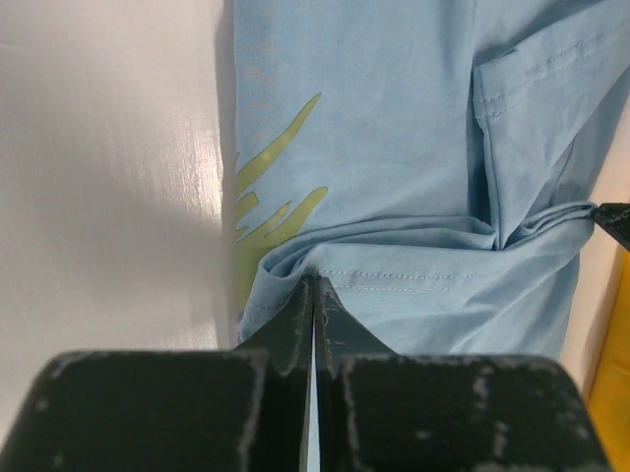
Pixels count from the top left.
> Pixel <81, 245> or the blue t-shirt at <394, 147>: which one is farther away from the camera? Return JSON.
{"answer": "blue t-shirt at <394, 147>"}
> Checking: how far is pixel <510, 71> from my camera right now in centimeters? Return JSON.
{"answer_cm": 16.2}
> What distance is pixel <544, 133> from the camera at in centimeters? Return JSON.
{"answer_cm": 18.7}
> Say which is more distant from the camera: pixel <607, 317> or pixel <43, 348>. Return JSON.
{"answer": "pixel <607, 317>"}
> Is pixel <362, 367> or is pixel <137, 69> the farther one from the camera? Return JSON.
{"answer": "pixel <137, 69>"}
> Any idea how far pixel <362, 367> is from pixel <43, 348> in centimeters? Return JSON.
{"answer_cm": 11.2}
